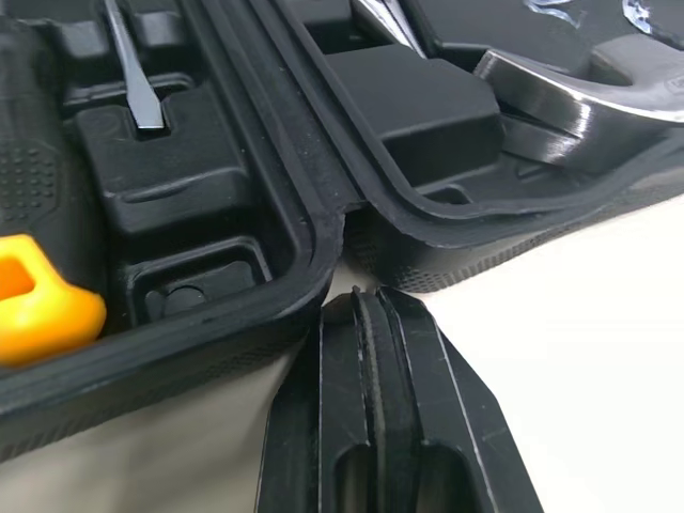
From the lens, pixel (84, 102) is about 0.110 m away.
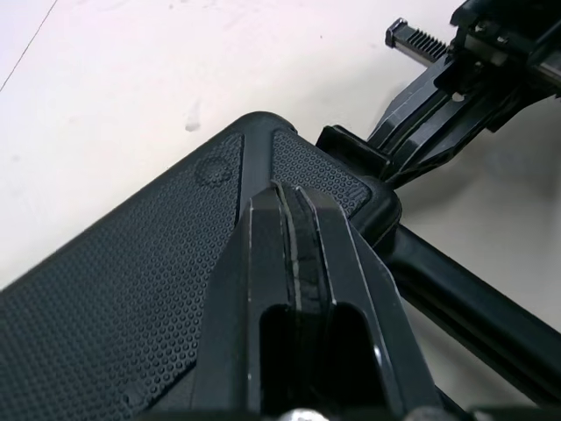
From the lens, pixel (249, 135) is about 0.120 m away.
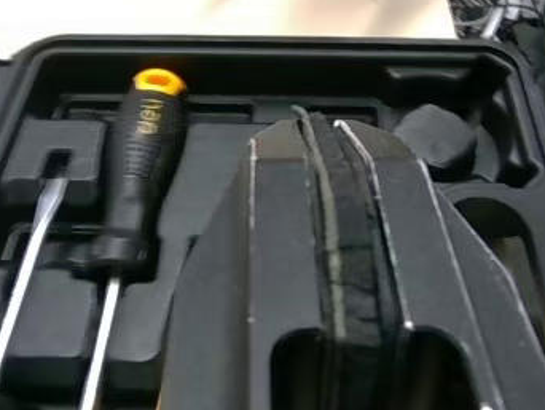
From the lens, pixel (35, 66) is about 0.229 m away.
